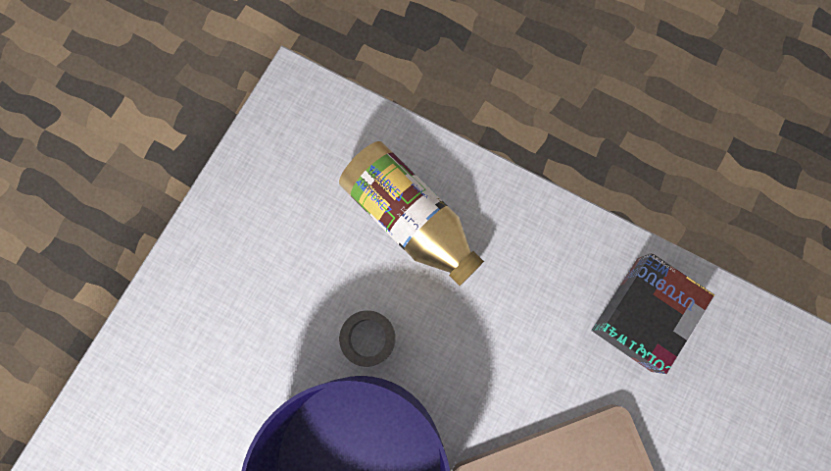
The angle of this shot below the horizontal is 79°.
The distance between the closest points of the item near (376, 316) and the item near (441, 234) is 0.054 metres.
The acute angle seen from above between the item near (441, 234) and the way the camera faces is 42°.
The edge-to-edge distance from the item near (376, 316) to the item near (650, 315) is 0.173 metres.
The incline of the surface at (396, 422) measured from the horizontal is 0°.
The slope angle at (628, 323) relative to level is 0°.
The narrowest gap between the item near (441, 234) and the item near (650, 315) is 0.112 metres.
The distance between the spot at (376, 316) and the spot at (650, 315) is 0.228 metres.
